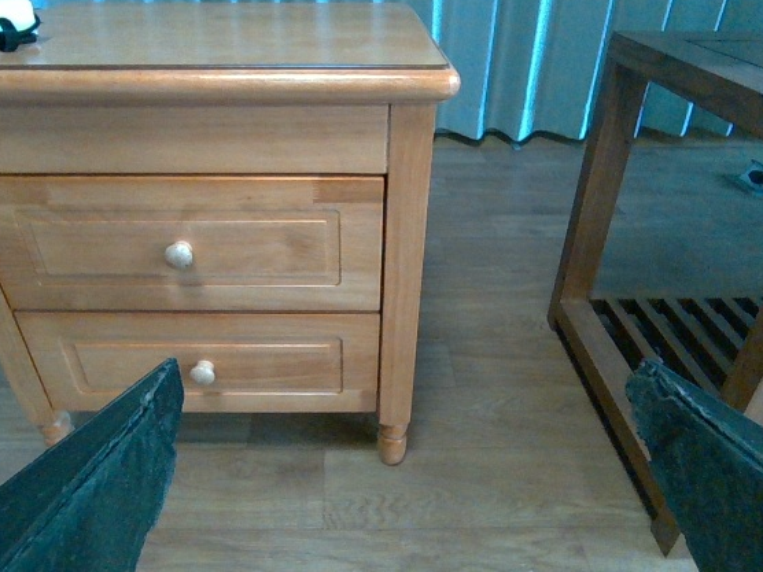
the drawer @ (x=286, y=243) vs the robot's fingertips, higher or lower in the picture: higher
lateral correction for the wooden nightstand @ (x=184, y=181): left
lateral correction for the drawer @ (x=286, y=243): left
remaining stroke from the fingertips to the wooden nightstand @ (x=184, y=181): 35.9 cm
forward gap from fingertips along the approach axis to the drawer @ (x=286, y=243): 36.1 cm
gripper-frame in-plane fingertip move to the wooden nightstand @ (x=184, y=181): left: 15.4 cm / down: 11.5 cm
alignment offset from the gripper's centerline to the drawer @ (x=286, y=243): left: 7.0 cm / down: 17.7 cm
